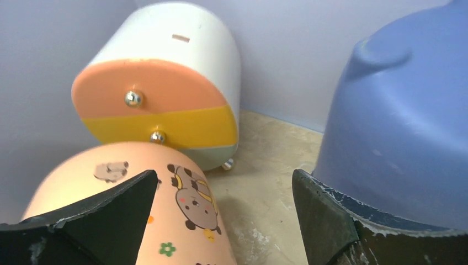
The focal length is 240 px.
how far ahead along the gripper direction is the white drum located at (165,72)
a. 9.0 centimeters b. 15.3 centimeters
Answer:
b
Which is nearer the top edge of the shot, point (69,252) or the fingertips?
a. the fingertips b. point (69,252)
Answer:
a
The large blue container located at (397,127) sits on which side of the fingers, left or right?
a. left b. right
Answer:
b
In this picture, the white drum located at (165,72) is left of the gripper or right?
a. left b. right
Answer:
a
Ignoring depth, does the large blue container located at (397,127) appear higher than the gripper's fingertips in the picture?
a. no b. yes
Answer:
b
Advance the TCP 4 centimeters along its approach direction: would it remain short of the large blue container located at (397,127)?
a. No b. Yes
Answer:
a
